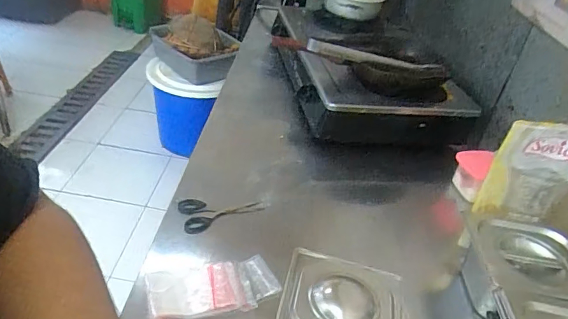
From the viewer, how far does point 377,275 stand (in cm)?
70.0

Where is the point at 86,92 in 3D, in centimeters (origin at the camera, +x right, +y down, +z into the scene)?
(-116.4, -39.3, 249.1)

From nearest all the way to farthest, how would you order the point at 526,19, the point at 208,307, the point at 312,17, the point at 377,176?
the point at 208,307 < the point at 526,19 < the point at 377,176 < the point at 312,17

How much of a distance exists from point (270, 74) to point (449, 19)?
56.8 centimetres

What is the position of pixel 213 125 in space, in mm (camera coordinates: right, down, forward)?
(-188, -92, 1148)

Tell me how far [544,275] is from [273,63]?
2.866 ft

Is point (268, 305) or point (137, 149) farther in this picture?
point (137, 149)

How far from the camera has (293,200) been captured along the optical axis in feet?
3.706

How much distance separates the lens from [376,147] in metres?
1.019

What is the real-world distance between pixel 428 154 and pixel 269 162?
367mm

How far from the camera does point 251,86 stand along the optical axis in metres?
1.214

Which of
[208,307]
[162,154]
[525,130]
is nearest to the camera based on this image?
[208,307]

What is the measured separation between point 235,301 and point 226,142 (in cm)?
53.9

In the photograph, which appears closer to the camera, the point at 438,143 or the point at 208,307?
the point at 208,307

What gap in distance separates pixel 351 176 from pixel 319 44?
1.087ft

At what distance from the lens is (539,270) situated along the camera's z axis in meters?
0.659

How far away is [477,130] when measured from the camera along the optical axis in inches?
38.88

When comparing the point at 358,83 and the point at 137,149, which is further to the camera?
the point at 137,149

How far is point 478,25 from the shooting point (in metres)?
1.203

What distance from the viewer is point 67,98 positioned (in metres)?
2.422

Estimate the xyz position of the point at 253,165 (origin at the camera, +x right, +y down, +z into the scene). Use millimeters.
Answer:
(-75, 15, 1063)

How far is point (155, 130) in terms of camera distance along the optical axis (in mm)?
2213

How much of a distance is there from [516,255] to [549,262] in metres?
0.055
